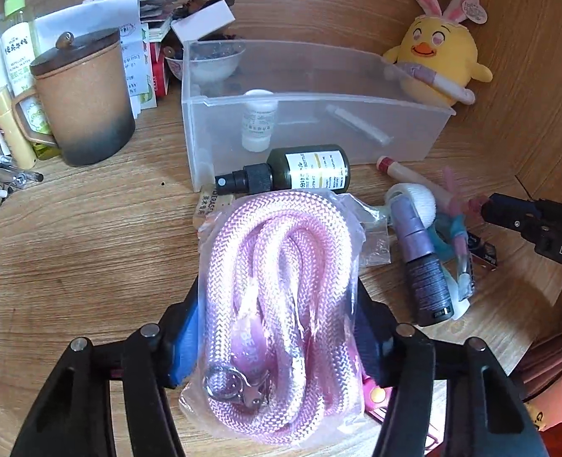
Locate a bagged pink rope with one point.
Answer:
(279, 304)

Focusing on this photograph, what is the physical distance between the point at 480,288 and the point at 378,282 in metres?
0.105

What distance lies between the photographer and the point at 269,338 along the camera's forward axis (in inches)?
3.75

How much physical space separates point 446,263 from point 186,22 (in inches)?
14.38

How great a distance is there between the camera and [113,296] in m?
0.134

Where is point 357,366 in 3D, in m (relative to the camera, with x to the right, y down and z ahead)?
(0.029, 0.052, 0.085)

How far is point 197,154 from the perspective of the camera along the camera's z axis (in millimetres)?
165

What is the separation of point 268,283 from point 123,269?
0.106 metres

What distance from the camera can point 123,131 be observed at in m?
0.199

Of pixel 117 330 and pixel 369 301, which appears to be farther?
pixel 117 330

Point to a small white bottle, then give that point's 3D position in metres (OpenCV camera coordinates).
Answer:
(258, 121), at (-0.014, -0.070, 0.160)

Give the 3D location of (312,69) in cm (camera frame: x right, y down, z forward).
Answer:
(4.1, -20.1, 28.3)

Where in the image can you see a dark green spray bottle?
(300, 174)

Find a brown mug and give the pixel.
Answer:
(81, 98)

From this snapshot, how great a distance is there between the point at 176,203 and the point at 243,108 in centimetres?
8.6

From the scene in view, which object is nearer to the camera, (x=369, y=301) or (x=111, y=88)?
(x=369, y=301)

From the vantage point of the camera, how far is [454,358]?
0.204 feet

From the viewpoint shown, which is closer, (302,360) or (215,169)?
(302,360)

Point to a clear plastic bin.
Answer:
[312,128]

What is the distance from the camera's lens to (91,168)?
0.627 feet

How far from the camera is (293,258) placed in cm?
11.2

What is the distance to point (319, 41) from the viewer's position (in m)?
0.348
